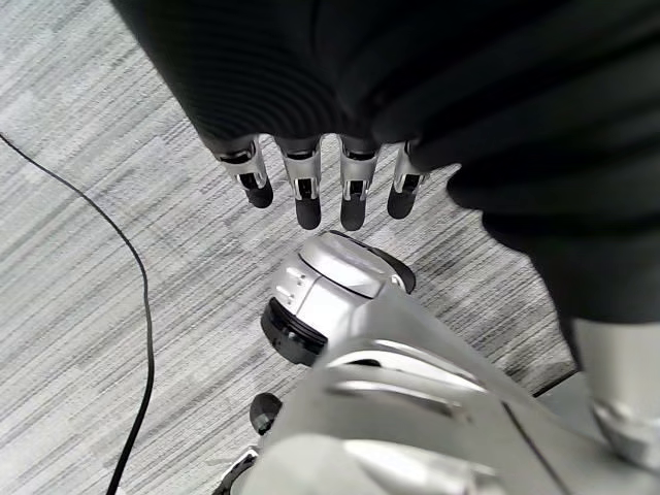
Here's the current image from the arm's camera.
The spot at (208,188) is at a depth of 53 centimeters.
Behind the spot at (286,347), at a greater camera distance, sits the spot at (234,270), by 26 centimeters.
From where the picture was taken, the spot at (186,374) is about 57 centimeters away.
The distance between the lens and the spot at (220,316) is 56 centimeters.
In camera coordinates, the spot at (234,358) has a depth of 57 centimeters.
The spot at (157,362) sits 57 centimeters from the camera.
